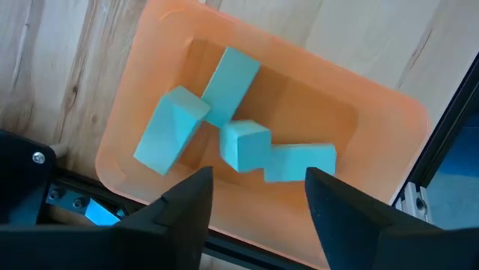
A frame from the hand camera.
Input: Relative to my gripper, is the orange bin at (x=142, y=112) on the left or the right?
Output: Left.
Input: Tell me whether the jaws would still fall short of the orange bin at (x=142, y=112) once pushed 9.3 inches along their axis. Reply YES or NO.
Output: NO.
